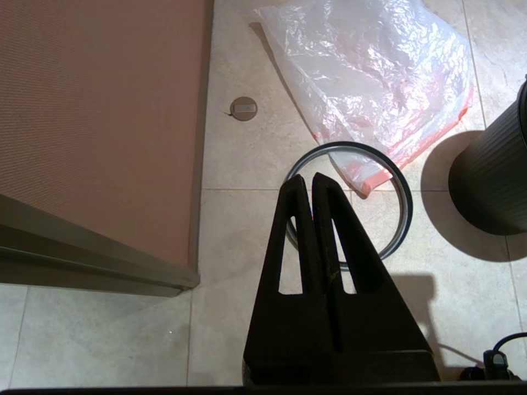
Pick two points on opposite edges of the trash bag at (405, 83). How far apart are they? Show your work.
True size ≈ 41.1 cm
Endpoints: (286, 83), (471, 83)
Size in the image = 471 - 286 = 185 px
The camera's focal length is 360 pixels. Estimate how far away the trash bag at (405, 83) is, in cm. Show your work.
Depth = focal length · true size / size in the image = 360 · 41.1 / 185 = 80.0 cm
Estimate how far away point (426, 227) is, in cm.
71.6
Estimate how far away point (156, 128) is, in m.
0.44
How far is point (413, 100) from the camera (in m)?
0.77
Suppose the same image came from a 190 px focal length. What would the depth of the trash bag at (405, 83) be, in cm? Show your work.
Depth = focal length · true size / size in the image = 190 · 41.1 / 185 = 42.2 cm
